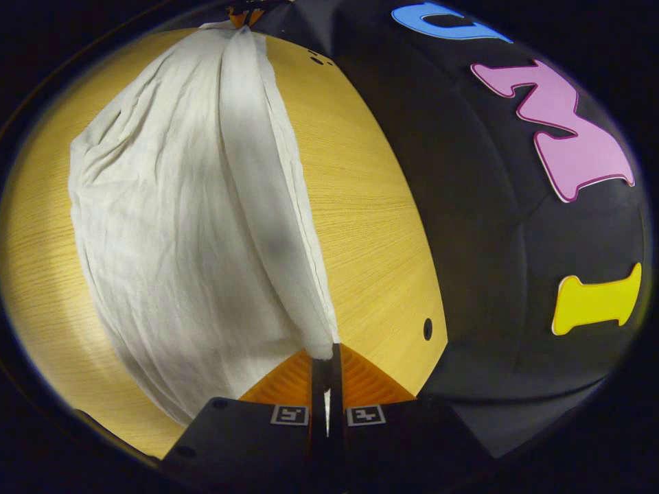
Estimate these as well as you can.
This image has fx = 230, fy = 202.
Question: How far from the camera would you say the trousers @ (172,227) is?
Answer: 12.8cm

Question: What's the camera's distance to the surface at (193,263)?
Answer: 13.5cm

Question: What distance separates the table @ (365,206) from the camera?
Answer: 31.2cm

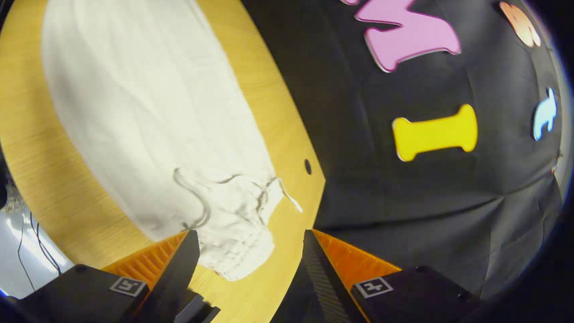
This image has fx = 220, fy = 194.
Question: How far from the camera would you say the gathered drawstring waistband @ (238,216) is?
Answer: 28.4cm

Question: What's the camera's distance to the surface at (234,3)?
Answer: 53.0cm

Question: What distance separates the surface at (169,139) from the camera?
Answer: 22.4cm

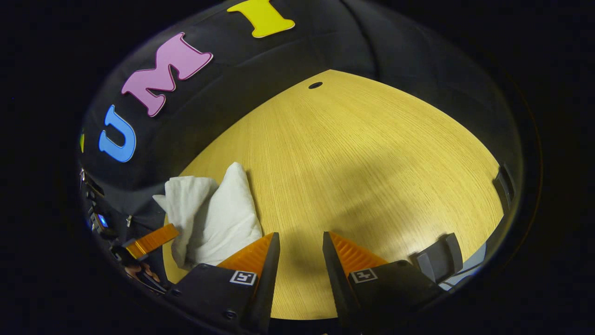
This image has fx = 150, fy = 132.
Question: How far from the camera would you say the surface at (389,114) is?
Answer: 23.8cm

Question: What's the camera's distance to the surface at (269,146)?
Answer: 35.9cm

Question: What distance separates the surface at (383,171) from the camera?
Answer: 19.0cm

